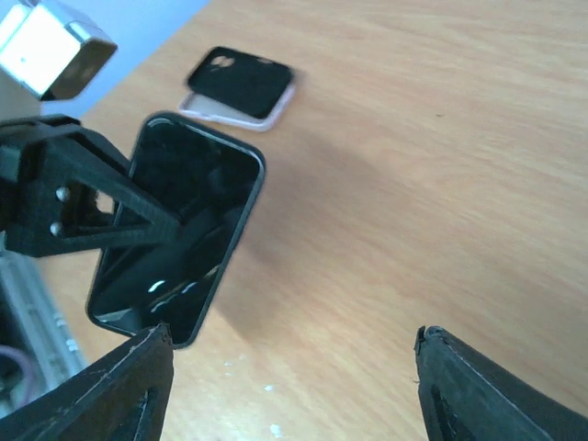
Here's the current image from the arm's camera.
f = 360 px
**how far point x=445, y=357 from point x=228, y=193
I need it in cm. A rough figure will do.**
approx. 17 cm

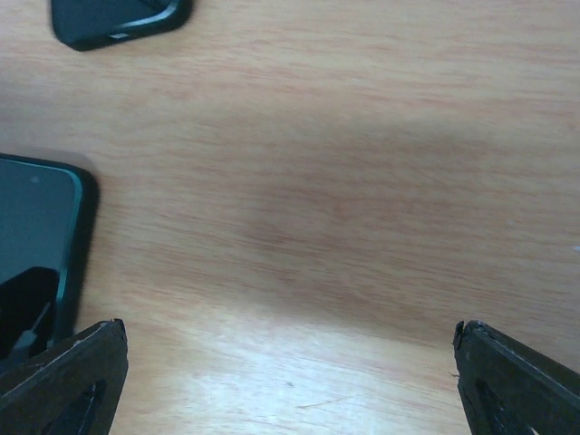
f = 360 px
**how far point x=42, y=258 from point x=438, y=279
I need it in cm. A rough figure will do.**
approx. 18 cm

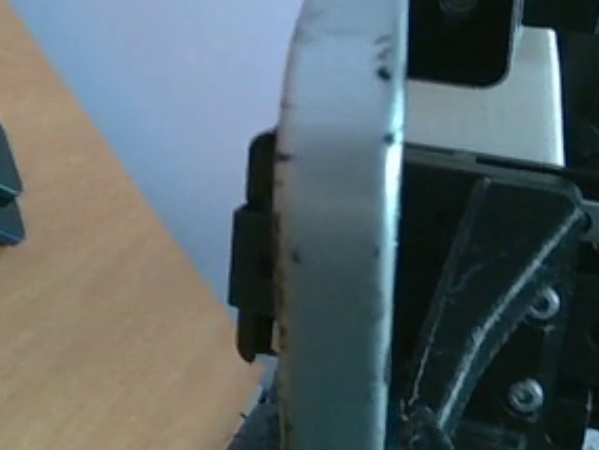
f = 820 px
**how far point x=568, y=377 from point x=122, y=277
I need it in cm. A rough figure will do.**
approx. 45 cm

